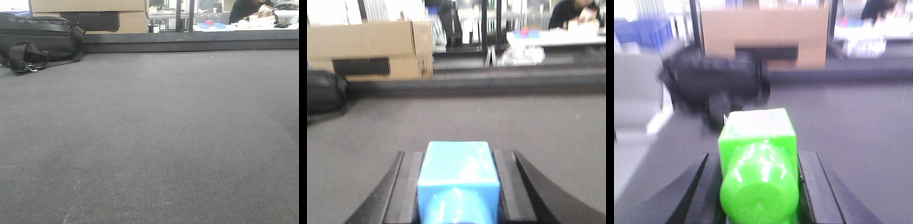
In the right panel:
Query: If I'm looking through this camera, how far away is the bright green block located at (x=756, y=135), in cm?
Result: About 9.3 centimetres from the camera.
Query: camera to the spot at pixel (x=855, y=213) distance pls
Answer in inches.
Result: About 2.8 inches.
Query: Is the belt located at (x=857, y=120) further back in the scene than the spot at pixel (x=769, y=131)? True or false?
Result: true
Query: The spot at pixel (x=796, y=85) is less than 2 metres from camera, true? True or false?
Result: true
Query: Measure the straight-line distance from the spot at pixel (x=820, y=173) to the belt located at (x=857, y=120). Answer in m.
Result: ~0.637 metres
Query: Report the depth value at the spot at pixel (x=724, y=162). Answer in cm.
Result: About 9.4 centimetres.
